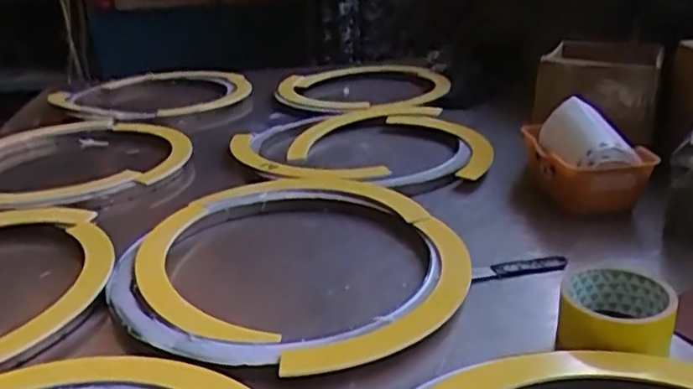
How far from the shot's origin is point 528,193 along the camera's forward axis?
78.9 cm

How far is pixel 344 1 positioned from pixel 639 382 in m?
1.487

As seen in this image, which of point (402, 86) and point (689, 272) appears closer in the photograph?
point (689, 272)

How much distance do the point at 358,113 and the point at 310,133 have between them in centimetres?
8.7

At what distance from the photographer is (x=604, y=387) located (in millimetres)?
484

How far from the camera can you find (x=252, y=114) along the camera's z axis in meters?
1.143

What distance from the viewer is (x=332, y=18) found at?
72.88 inches

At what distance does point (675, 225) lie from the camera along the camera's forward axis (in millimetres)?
641

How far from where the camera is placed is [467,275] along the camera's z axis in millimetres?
610

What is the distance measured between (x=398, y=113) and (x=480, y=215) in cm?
31.9

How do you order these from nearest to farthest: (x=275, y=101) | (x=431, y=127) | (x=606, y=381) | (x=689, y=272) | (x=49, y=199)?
1. (x=606, y=381)
2. (x=689, y=272)
3. (x=49, y=199)
4. (x=431, y=127)
5. (x=275, y=101)

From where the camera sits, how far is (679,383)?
0.468m

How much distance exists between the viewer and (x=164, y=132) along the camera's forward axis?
3.371ft

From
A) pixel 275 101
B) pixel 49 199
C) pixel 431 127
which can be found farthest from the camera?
pixel 275 101

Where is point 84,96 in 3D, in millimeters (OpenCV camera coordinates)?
(-530, -197, 1338)

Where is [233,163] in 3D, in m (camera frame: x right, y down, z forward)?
(-0.160, -0.043, 0.936)

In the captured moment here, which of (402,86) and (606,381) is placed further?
(402,86)

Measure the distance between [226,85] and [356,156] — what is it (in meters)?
0.433

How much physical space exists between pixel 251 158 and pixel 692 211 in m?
0.551

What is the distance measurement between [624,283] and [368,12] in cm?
139.5

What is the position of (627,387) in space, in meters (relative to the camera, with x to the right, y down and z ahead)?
(0.203, 0.140, 0.478)

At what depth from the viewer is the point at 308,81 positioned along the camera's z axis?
1252mm
